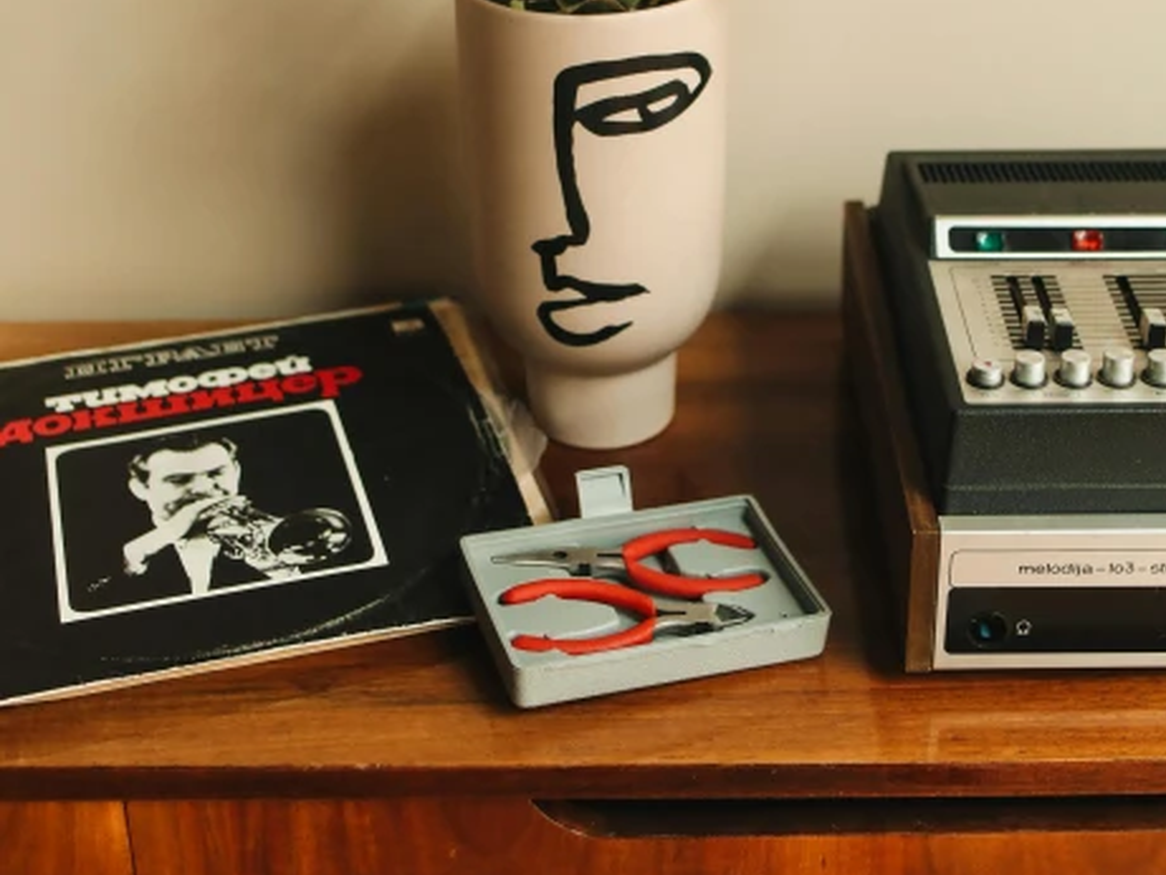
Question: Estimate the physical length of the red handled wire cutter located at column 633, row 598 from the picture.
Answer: At its longest, the red handled wire cutter located at column 633, row 598 measures roughly 0.14 m.

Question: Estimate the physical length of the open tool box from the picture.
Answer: At its longest, the open tool box measures roughly 0.18 m.

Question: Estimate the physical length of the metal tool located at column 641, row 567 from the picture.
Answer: At its longest, the metal tool located at column 641, row 567 measures roughly 0.14 m.

